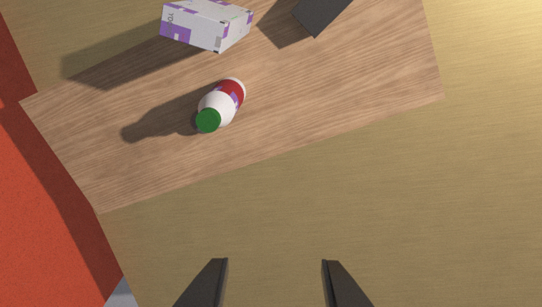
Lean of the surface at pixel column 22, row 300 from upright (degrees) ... 0
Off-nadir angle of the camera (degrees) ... 26
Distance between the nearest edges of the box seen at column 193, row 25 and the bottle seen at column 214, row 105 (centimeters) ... 7.2
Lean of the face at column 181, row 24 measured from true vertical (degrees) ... 90
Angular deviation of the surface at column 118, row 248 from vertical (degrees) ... 90
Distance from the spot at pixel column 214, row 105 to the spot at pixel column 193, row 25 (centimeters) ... 12.2
